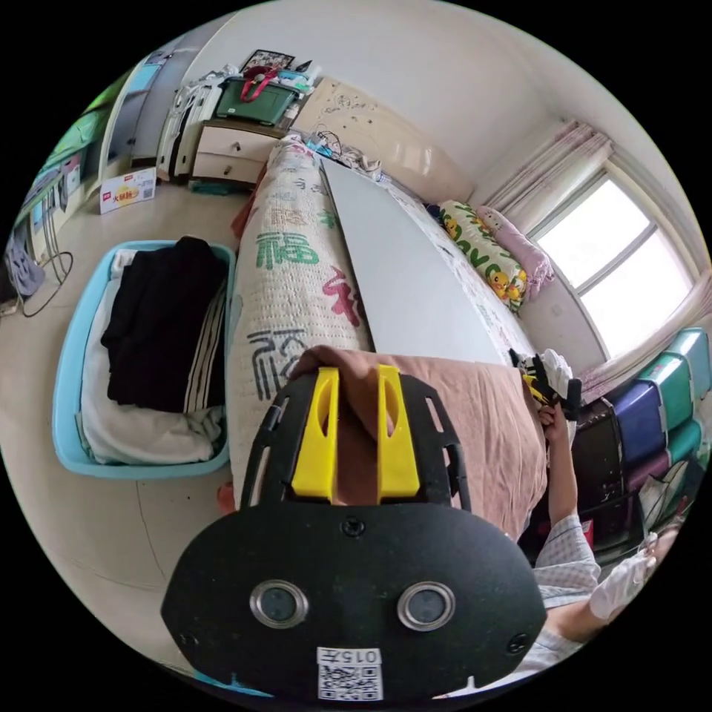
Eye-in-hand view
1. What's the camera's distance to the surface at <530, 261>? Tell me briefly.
I'd estimate 126.2 centimeters.
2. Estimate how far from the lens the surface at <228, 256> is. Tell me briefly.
I'd say 52.9 centimeters.
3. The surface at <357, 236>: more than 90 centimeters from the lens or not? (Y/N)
N
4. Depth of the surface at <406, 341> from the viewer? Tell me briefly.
Maybe 32.8 centimeters.
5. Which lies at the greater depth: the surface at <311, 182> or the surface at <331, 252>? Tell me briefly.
The surface at <311, 182>, I'd say.
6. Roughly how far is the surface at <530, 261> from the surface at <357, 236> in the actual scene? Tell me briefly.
Roughly 175.4 centimeters in a straight line.
